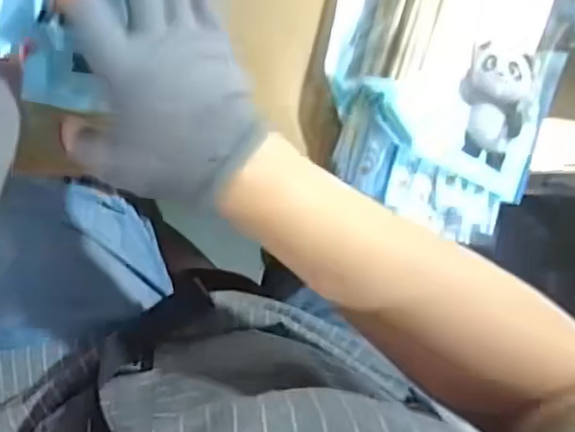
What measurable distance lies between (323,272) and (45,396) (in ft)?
0.745

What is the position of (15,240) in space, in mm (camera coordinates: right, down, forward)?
(-204, 18, 455)

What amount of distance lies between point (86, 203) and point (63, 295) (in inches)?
2.85

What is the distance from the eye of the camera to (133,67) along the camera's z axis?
32.5cm

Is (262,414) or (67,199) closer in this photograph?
(262,414)

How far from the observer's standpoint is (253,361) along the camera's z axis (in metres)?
0.421

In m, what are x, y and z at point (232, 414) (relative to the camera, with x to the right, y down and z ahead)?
(-0.023, 0.083, 0.260)

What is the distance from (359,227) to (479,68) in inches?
8.32

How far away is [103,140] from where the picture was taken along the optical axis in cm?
33.5

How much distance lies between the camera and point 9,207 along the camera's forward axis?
1.493 ft

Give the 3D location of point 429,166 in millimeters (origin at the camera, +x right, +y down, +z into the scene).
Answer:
(99, -35, 473)

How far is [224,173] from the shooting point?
32.5 centimetres

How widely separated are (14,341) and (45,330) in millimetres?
25

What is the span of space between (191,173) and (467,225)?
26.0 cm

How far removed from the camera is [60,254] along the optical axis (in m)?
0.463

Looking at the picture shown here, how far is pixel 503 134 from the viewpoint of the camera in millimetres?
489

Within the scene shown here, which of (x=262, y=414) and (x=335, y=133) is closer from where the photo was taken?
(x=262, y=414)

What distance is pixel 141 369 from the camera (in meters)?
0.423

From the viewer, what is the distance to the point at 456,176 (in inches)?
18.69

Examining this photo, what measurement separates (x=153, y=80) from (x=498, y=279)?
20.7 centimetres
